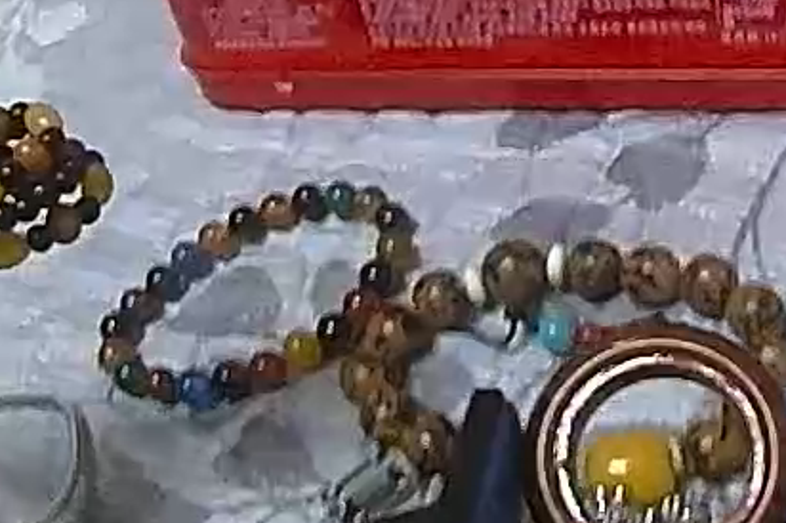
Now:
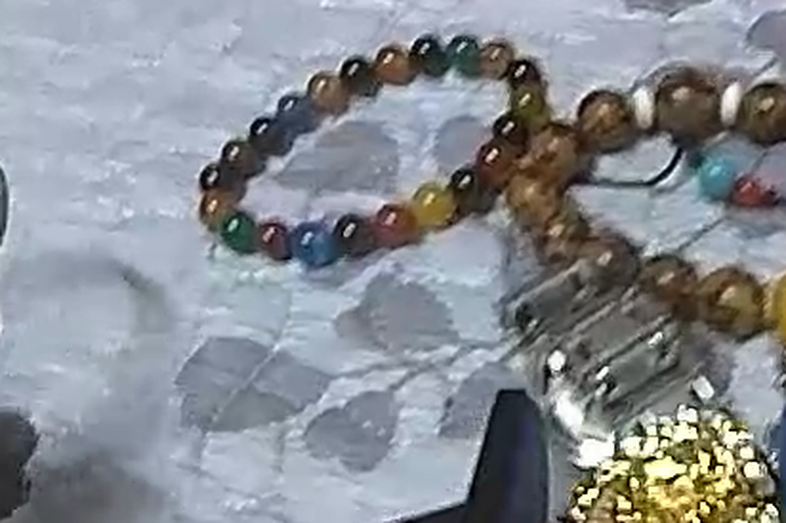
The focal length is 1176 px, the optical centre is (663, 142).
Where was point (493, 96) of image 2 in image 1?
[364, 240]
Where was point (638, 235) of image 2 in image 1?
[489, 381]
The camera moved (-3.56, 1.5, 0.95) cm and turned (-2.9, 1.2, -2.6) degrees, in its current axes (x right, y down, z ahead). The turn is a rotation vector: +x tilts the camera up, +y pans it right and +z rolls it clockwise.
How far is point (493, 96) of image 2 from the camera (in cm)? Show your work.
Match in image 1: (364, 240)
Lens distortion: too large to triangulate
Estimated depth ≈ 24.0 cm
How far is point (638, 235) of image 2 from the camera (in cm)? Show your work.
Match in image 1: (489, 381)
Lens distortion: small
With the camera's turn undone = (489, 381) rotated by (2.9, -1.2, 2.6) degrees = (456, 312)
Shift in x = 456 - 638 = -182 px
Pixels from centre = 456 - 663 = -207 px
Depth = (focal length * move right - pixels from centre * move ahead) / shift = (1176 * (-3.56) - (-207) * 0.95) / (-182) = (-4186.56 - (-196.65)) / (-182) = -3989.91 / (-182) = 21.9 cm
